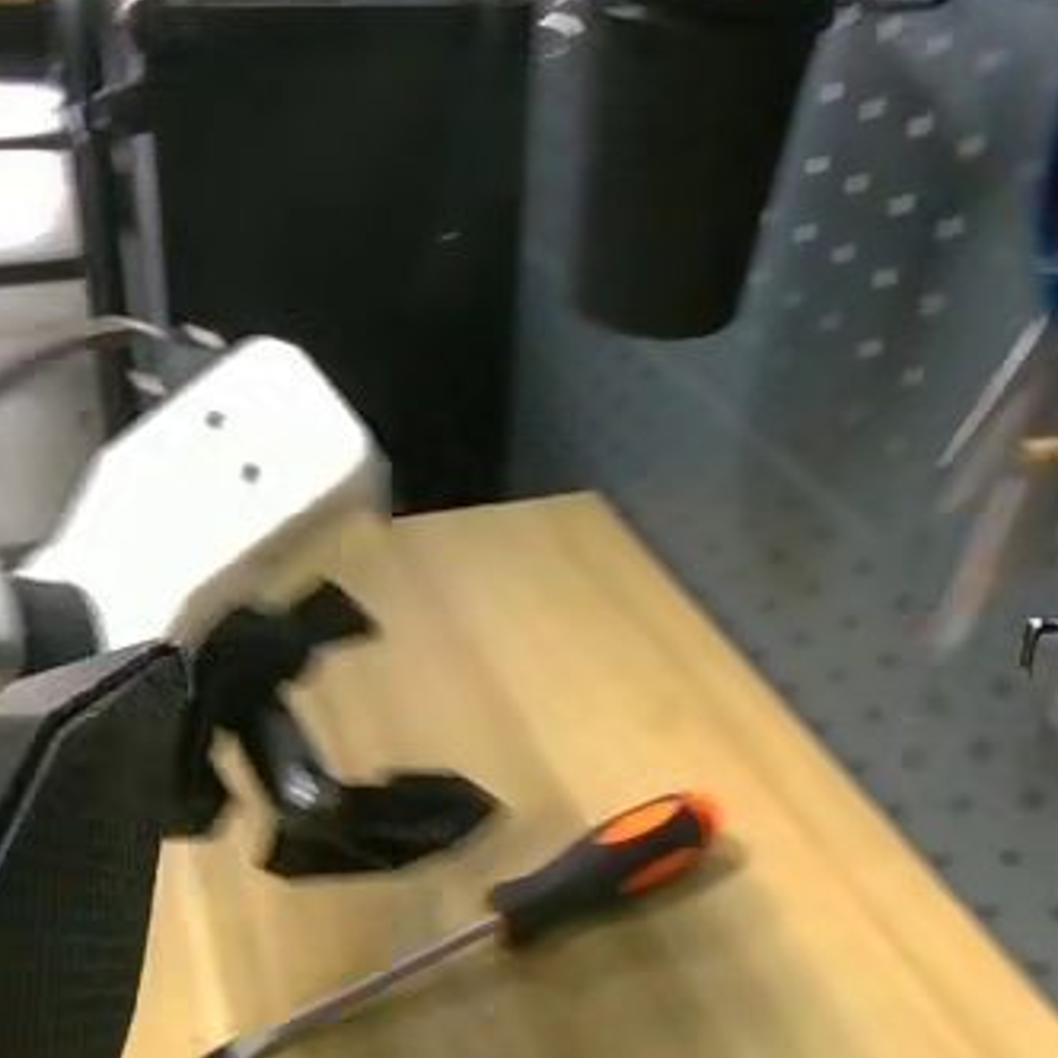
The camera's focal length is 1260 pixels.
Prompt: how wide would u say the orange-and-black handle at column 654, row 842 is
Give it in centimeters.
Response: Just about 2.3 cm.

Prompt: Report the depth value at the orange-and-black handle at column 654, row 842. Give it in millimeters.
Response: The camera is 400 mm from the orange-and-black handle at column 654, row 842.

